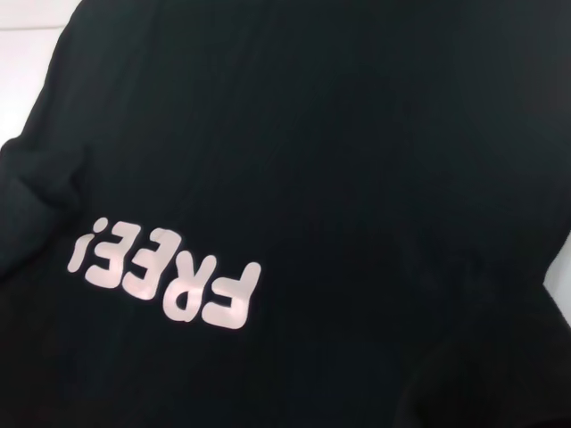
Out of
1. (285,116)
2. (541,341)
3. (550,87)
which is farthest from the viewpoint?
(285,116)

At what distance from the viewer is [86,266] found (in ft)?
1.41

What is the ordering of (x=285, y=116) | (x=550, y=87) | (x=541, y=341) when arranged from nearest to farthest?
(x=541, y=341), (x=550, y=87), (x=285, y=116)

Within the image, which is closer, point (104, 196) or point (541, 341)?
point (541, 341)

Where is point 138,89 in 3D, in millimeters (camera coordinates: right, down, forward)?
(-139, -116, 499)

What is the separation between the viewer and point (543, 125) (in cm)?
32.4

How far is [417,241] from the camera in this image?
1.065 ft

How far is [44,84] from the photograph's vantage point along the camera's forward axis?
1.850 feet

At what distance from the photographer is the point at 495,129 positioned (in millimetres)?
336

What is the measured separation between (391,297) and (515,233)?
0.08 m

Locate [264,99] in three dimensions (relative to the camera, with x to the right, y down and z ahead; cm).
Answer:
(-2.1, -9.3, 42.9)

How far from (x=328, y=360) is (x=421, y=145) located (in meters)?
0.15

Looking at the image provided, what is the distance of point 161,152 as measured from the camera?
1.479ft

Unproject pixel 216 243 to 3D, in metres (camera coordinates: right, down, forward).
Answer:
(-0.053, 0.020, 0.386)

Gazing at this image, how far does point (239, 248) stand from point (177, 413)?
0.11 meters

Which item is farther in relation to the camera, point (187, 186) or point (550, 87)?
point (187, 186)

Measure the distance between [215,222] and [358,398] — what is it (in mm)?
164

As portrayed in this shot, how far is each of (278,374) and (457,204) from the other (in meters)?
0.15

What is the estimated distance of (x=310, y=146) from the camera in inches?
15.35

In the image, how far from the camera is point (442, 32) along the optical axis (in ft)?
1.26

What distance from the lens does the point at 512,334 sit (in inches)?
11.09
